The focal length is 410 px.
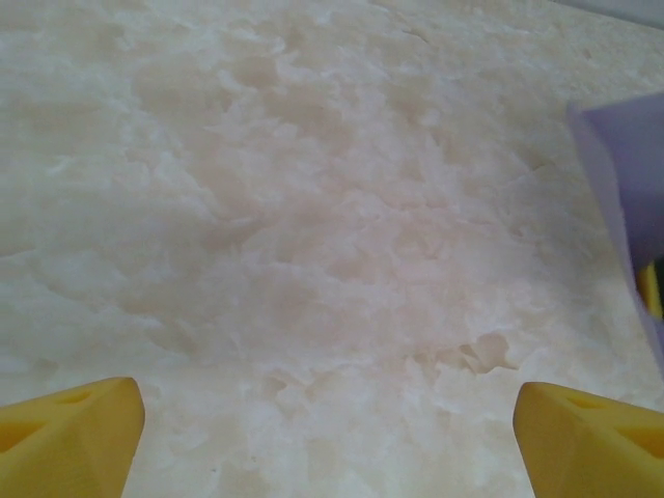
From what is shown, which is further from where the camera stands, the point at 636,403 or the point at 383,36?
the point at 383,36

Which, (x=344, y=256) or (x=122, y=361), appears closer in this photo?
(x=122, y=361)

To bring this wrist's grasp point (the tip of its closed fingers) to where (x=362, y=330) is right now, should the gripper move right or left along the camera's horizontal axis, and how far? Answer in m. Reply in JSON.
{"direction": "right", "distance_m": 0.023}

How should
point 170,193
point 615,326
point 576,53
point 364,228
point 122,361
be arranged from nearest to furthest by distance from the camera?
point 122,361
point 170,193
point 364,228
point 615,326
point 576,53

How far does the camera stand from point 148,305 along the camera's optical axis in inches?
9.33

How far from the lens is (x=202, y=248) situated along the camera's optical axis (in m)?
0.259

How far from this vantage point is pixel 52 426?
0.225 feet

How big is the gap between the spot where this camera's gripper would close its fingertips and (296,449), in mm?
154

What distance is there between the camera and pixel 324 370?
0.816 feet

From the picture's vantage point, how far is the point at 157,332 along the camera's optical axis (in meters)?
0.232

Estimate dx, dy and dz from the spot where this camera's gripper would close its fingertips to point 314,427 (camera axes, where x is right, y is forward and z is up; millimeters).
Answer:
(-7, 141, -67)

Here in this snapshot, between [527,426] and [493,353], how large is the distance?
21.0 cm

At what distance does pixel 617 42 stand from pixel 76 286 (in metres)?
0.639

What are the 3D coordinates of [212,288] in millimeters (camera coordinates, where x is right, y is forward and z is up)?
(-69, 251, -22)

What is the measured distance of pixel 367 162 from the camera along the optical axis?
0.321m

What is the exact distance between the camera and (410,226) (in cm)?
30.8

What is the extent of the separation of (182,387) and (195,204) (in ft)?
0.378

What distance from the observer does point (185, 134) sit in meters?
0.289

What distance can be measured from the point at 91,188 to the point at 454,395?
0.877ft

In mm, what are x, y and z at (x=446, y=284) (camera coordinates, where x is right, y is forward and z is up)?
(88, 296, -23)

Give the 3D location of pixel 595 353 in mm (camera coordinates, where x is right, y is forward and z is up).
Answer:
(205, 306, -76)

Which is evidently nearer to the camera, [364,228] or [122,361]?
[122,361]

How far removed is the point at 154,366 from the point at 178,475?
0.058 metres

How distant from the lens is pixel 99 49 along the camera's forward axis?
29.8cm

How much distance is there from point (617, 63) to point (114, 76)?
0.545 metres

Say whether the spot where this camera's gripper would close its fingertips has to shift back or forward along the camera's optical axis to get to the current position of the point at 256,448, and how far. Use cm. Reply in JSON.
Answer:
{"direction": "forward", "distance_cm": 12.8}

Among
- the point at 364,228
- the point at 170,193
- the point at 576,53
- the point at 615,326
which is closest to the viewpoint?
the point at 170,193
